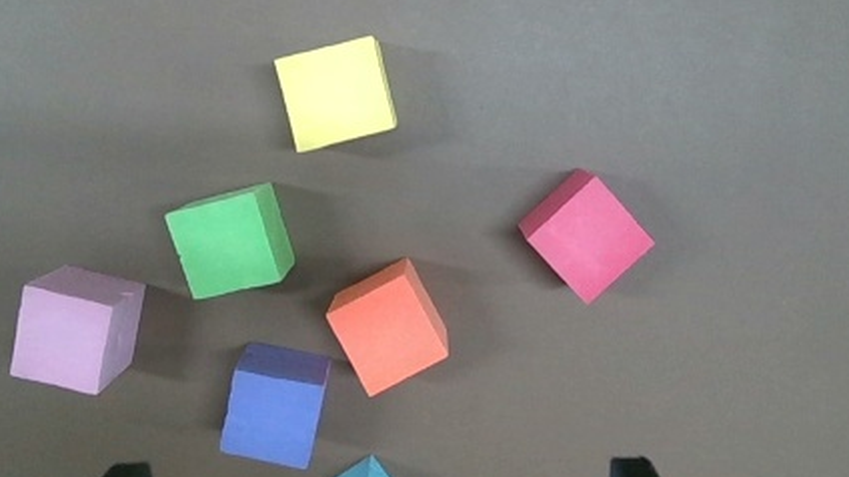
(1) If a marble started at the green block at (233,243) and rolled straight toward the right edge of the photo, would it cross the photo's centre line? Return JSON.
Solution: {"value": "yes"}
(2) With scissors working up from the picture's bottom, which of the green block at (233,243) or the yellow block at (335,85) do they reach first? Return JSON.
Solution: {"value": "the green block"}
(3) Pushing the pink block at (81,315) in a straight line until it touches the yellow block at (335,85): which way does the pink block at (81,315) travel in the camera's view, right or left? Return JSON.
Solution: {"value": "right"}
(4) Someone directly behind the camera, looking where it looks, wants to face the green block at (233,243). Should they turn left or right? Return JSON.
Solution: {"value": "left"}
(5) From the camera's viewpoint, on which side of the yellow block at (335,85) is the pink block at (81,315) not located: right or left? Return JSON.
Solution: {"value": "right"}
